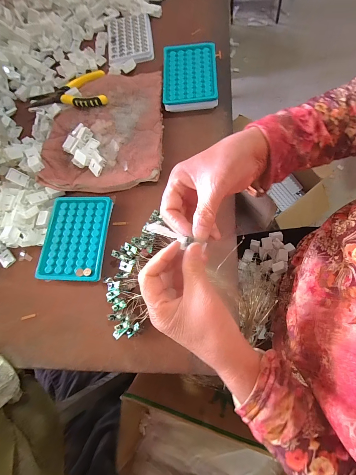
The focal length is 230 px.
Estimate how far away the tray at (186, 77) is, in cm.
43.1
